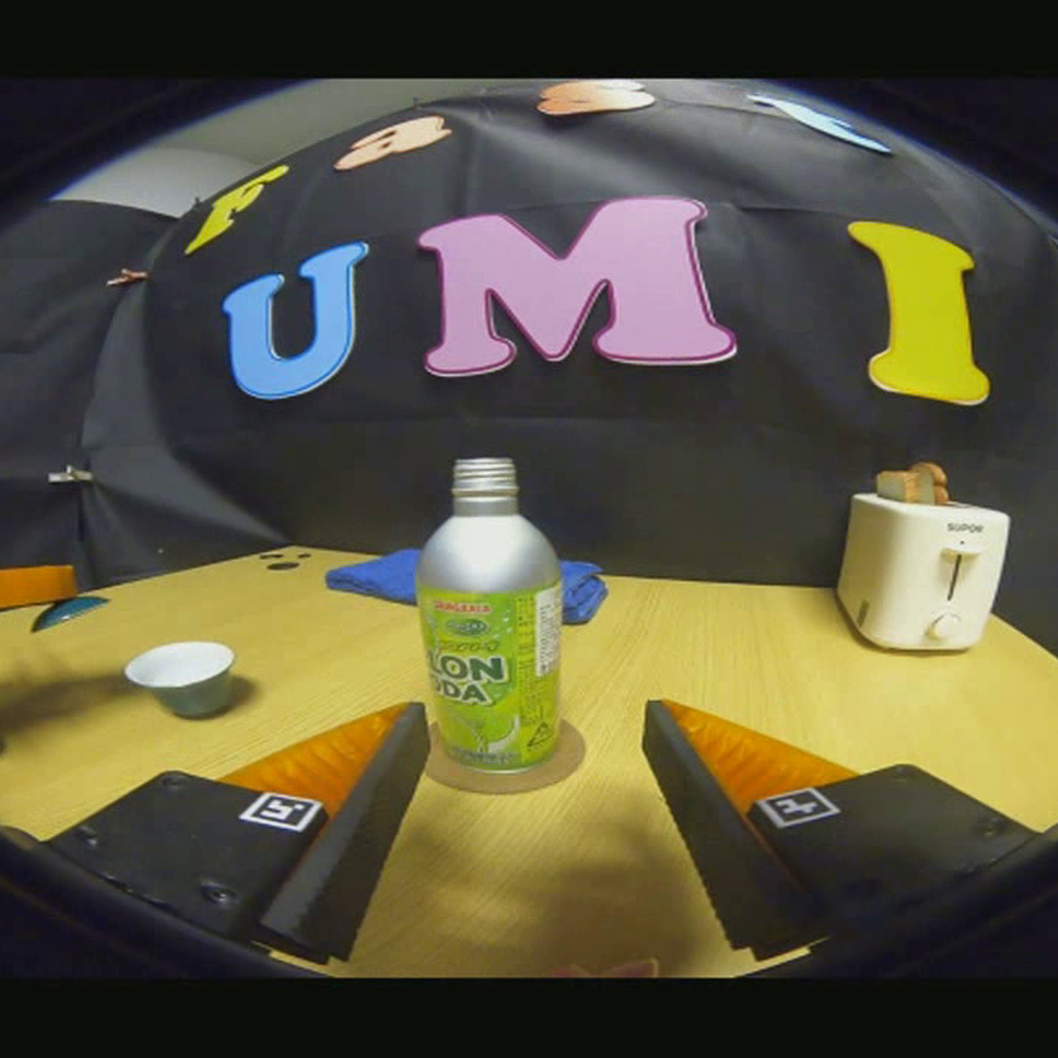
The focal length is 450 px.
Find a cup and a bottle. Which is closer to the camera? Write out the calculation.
Cup: at (174, 663), depth ≈ 23.0 cm
Bottle: at (488, 582), depth ≈ 17.2 cm
Comparison: 17.2 < 23.0
Closer to the camera: bottle
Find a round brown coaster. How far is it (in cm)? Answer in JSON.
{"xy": [454, 776], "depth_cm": 20.0}
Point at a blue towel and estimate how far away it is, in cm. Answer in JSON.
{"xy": [376, 578], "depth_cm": 49.8}
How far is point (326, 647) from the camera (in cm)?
35.6
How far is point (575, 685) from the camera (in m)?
0.303
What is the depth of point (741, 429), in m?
0.433
